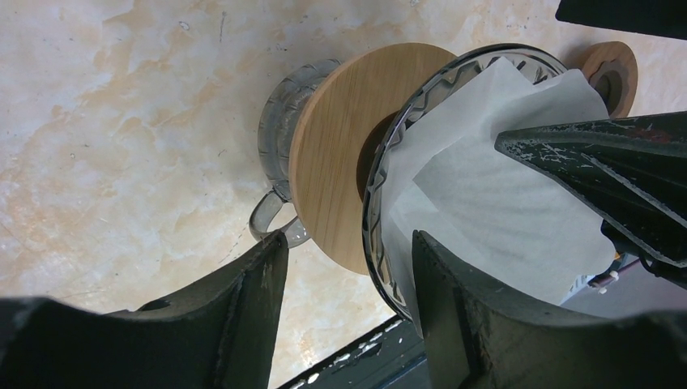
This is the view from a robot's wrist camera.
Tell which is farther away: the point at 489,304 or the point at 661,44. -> The point at 661,44
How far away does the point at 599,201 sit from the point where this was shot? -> 138 millimetres
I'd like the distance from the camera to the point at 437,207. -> 153 millimetres
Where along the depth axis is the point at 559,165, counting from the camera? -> 137 millimetres
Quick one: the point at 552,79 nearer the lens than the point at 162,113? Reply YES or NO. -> YES
